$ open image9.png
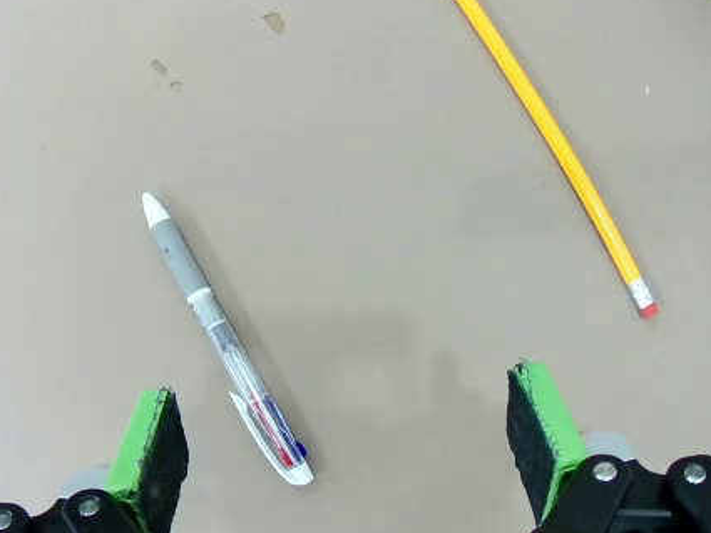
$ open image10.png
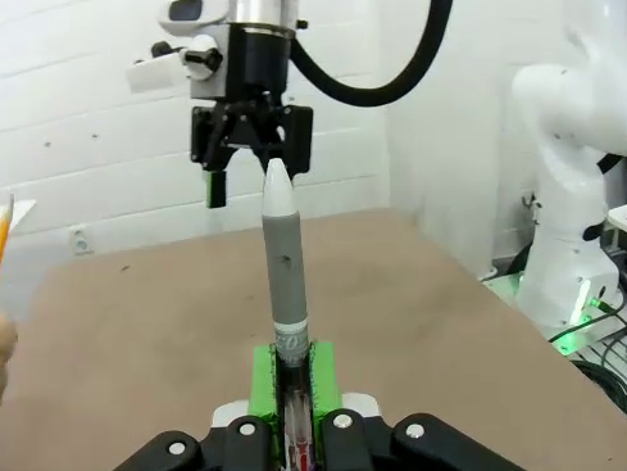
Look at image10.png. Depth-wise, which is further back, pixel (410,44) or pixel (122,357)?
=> pixel (410,44)
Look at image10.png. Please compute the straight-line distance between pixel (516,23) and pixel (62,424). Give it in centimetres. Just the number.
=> 195.3
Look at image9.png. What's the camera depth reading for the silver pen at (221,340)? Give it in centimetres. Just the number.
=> 24.7
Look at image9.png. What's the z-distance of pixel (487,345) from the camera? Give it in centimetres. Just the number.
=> 24.5
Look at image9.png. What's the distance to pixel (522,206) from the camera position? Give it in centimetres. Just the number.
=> 24.6
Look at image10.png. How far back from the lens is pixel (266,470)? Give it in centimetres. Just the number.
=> 9.0
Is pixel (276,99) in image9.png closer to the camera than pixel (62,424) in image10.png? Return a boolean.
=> true
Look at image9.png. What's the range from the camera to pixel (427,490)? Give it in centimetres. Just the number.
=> 24.5
